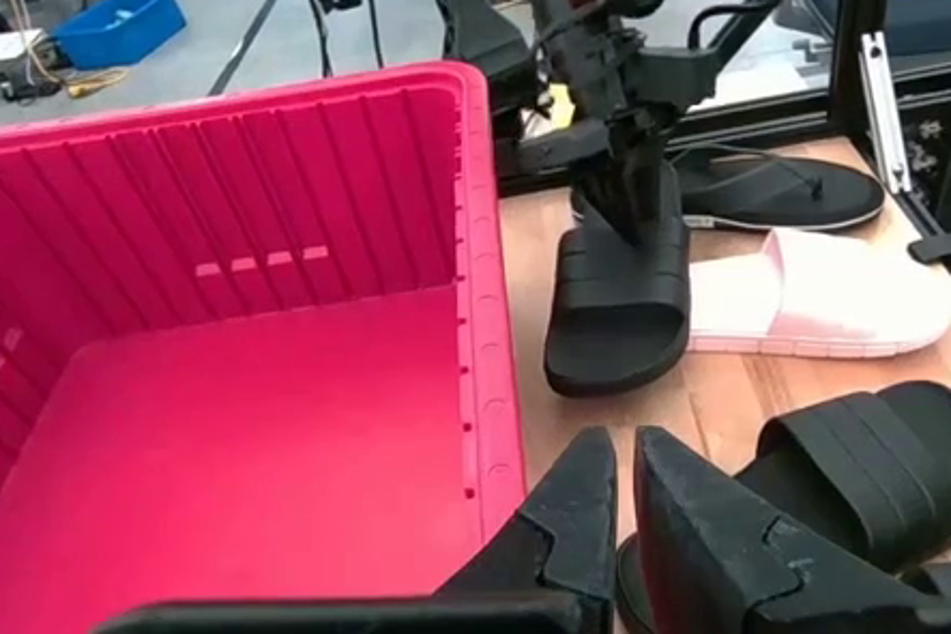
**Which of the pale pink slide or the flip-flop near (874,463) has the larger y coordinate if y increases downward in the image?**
The flip-flop

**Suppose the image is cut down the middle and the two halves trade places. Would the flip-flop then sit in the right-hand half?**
No

